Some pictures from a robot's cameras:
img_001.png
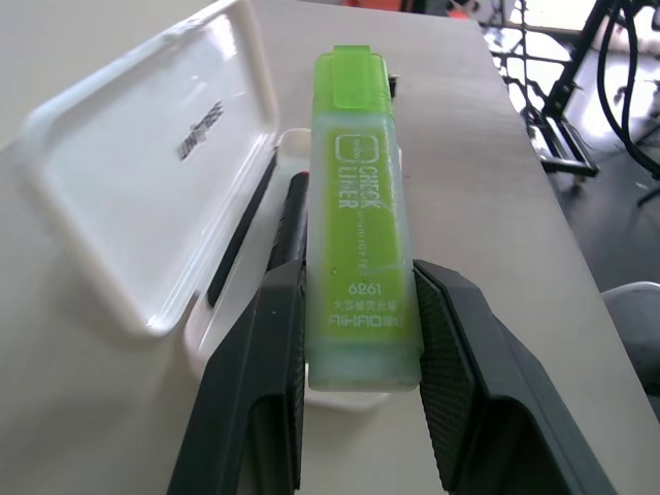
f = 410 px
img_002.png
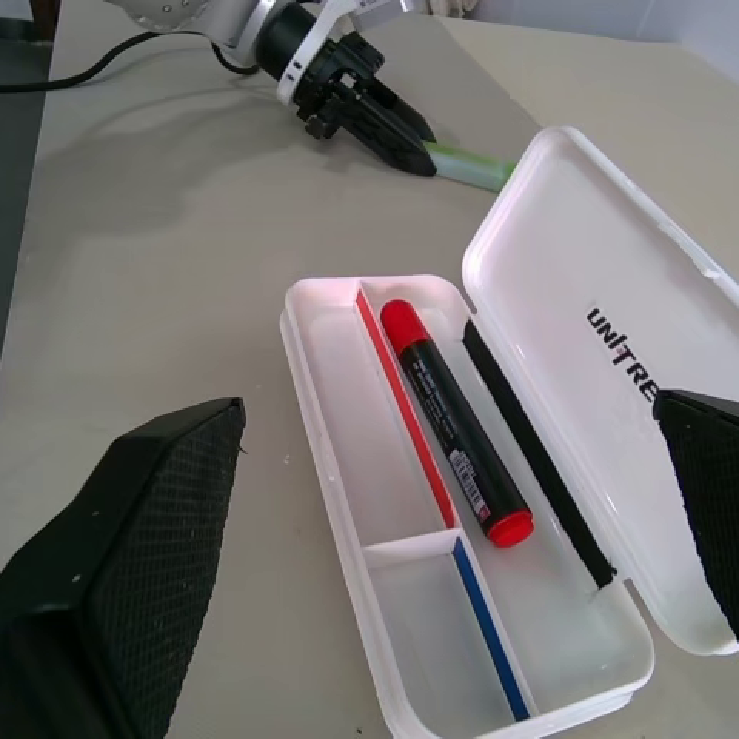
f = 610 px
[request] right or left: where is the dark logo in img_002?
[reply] right
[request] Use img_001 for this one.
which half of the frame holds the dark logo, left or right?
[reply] left
